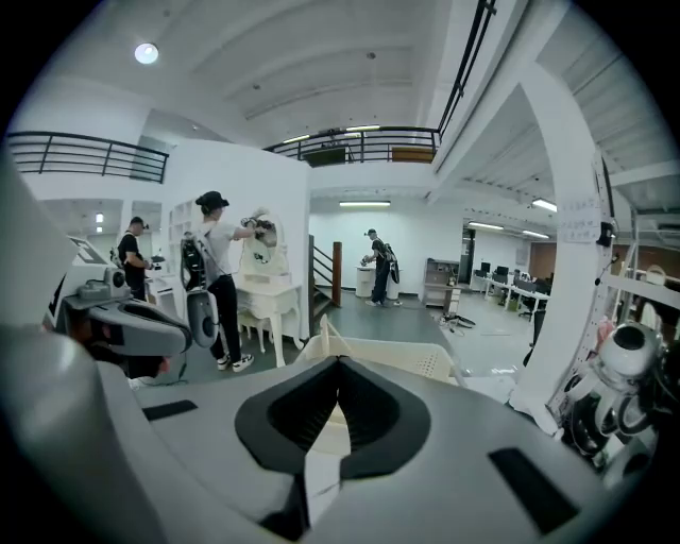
Where in the image do you see the basket, and how far from the camera (in m)? (398, 356), 0.4m
What distance separates the surface at (390, 282) from the camera? Answer in m. Maybe 3.7m.
